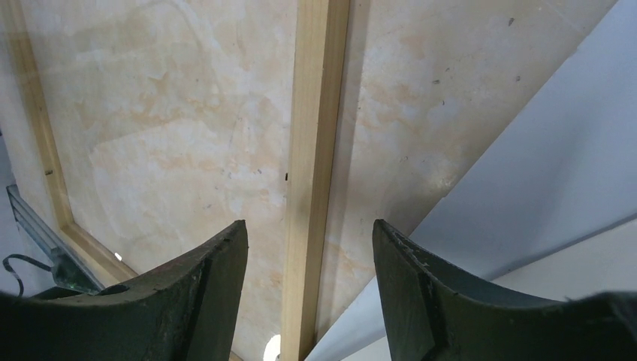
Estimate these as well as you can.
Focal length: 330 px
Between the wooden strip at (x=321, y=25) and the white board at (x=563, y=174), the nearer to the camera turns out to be the white board.
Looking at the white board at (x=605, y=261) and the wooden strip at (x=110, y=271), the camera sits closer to the white board.
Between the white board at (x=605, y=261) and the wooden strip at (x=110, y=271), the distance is 0.42 m.
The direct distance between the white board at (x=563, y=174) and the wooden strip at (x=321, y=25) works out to 0.10 m.
